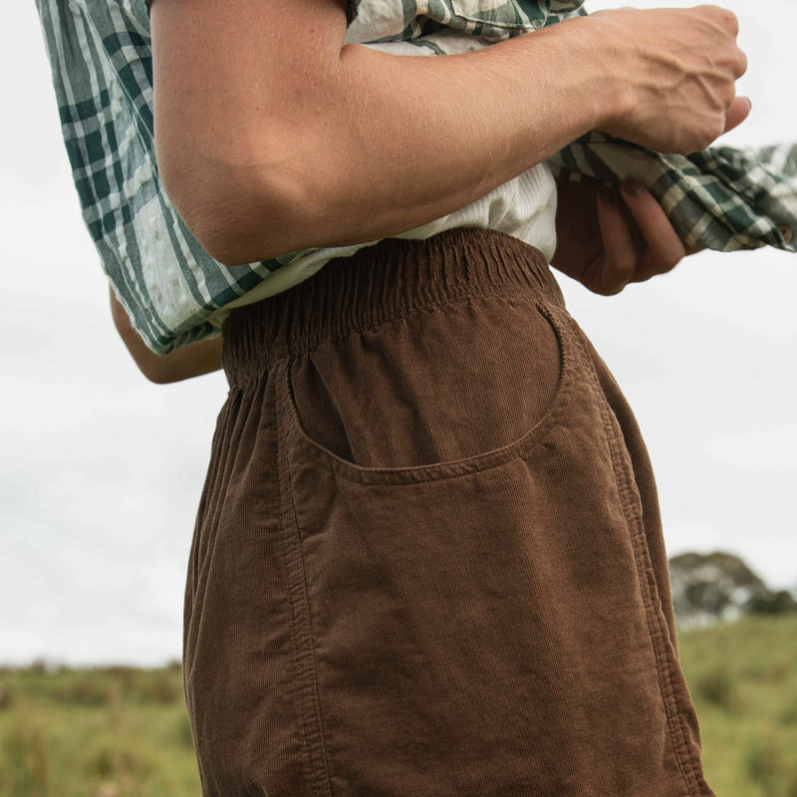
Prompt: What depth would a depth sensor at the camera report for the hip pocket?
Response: 82.9 centimetres

